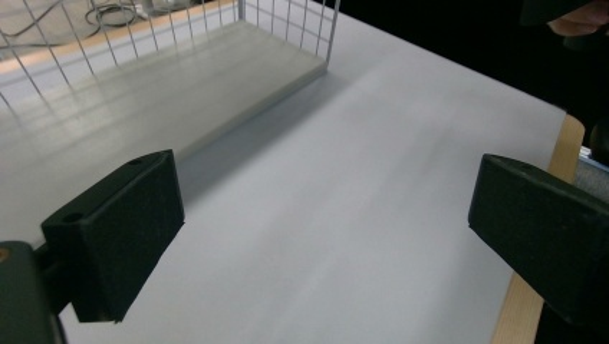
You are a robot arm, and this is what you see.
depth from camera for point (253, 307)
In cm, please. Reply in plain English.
Looks like 19.8 cm.

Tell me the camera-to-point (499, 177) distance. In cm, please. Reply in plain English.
Close to 8.1 cm.

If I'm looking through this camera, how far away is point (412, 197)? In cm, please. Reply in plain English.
Point (412, 197) sits about 27.6 cm away.

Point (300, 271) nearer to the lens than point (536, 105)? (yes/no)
Yes.

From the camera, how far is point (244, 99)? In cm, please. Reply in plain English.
It's roughly 31.6 cm from the lens.

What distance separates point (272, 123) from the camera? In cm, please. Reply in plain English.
Maybe 31.9 cm.

